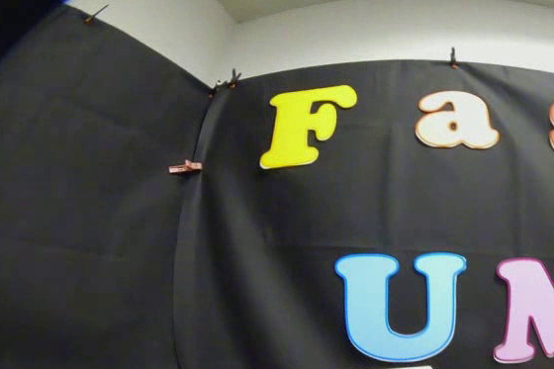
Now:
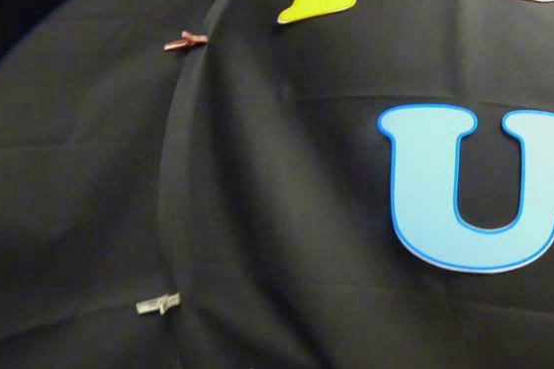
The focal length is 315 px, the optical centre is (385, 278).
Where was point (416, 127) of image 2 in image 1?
[360, 271]
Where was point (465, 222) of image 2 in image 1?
[394, 331]
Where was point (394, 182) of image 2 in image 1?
[347, 309]
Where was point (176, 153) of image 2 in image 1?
[186, 272]
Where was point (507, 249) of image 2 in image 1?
[422, 346]
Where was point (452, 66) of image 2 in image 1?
[383, 222]
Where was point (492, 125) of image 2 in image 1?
[408, 266]
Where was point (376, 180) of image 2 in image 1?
[335, 305]
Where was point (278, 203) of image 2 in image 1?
[269, 318]
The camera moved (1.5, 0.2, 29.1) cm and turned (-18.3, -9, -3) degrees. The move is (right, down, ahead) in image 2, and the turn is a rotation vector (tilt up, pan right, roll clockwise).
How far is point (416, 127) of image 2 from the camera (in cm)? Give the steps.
Same point in image 1: (360, 271)
Lens distortion: too large to triangulate
Depth by eye: about 44.8 cm
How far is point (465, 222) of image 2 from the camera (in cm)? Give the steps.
Same point in image 1: (394, 331)
Lens distortion: too large to triangulate
Depth by eye: about 47.5 cm
